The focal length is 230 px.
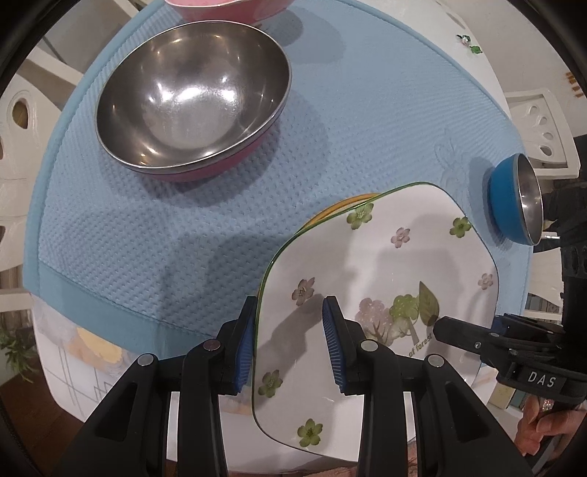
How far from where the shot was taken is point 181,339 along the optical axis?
0.437 ft

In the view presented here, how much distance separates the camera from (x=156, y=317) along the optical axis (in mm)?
131

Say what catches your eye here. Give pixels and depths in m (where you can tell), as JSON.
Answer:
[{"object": "blue steel bowl", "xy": [513, 200]}, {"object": "pink-sided steel bowl", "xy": [190, 99], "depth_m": 0.138}]

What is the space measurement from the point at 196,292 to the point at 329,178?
0.121 metres

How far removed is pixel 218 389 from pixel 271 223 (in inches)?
4.19

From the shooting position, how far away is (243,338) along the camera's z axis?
3.22 inches

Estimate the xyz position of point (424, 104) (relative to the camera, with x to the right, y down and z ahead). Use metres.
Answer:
(0.142, -0.150, 0.174)

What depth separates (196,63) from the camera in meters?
0.129

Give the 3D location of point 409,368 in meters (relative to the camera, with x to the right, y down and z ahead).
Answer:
(0.044, 0.045, 0.066)

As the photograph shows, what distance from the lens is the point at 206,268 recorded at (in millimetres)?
139

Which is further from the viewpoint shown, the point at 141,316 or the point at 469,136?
the point at 469,136

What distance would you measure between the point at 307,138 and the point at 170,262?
0.428 feet

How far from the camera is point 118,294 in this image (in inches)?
4.95

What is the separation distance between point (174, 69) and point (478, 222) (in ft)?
1.102

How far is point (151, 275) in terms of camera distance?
131mm

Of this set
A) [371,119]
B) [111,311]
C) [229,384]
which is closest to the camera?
[229,384]

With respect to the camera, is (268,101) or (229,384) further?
(268,101)

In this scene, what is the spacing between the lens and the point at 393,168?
0.539 feet
